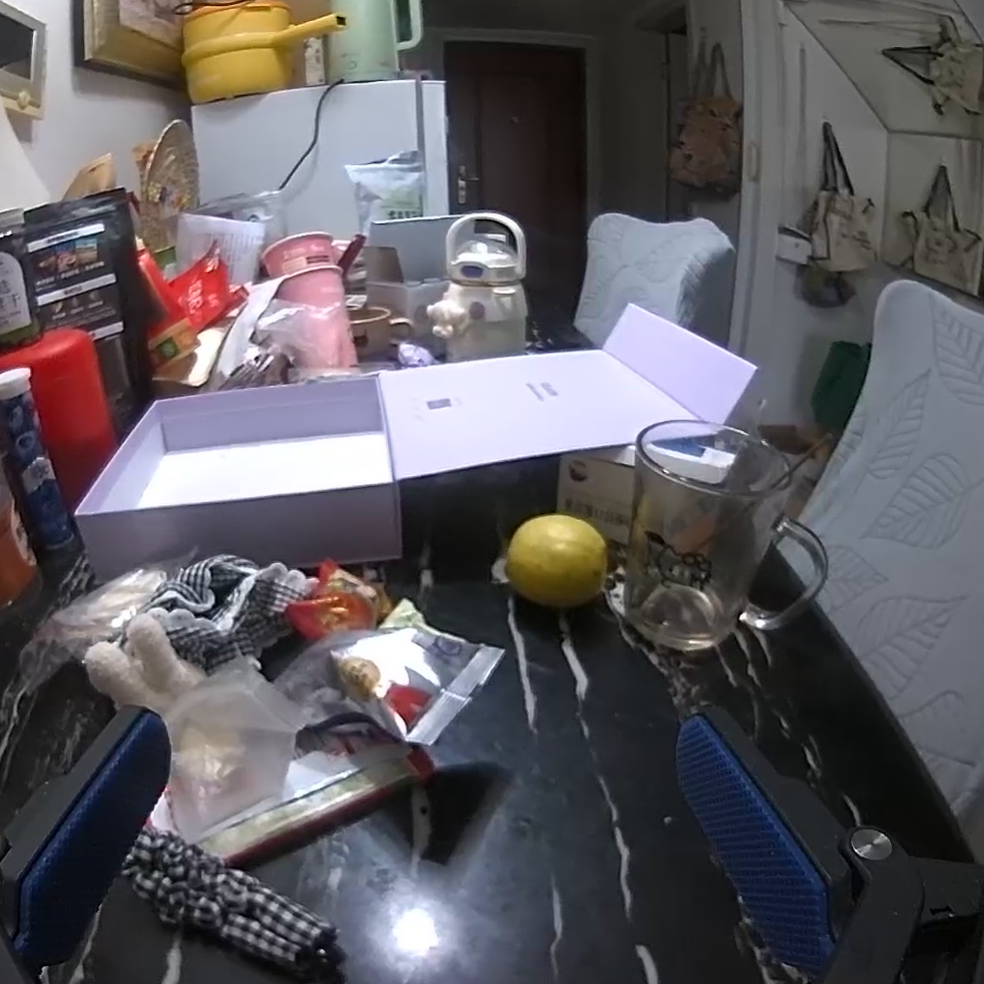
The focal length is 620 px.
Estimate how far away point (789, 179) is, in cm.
156.2
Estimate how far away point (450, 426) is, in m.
0.441
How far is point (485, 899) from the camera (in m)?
0.213
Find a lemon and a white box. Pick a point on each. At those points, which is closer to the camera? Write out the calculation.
Lemon: pixel (556, 552), depth ≈ 33.8 cm
White box: pixel (295, 471), depth ≈ 53.0 cm
Depths: 33.8 < 53.0
Closer: lemon
